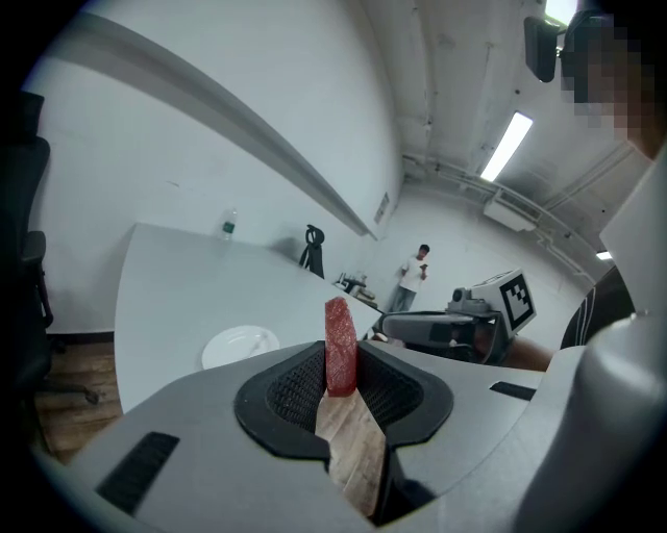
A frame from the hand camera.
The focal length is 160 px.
I'm trying to tell which is farther from the camera, the surface at (422, 132) or the surface at (462, 311).
My answer is the surface at (422, 132).
Determine whether the surface at (375, 357) or the surface at (374, 173) is closer to the camera.
The surface at (375, 357), I think.
Along the viewing direction, how far away is the surface at (412, 156) (m)?
2.38 m, roughly.
Quick one: the surface at (380, 191) nearer the lens than the surface at (385, 298)? Reply YES or NO.
YES
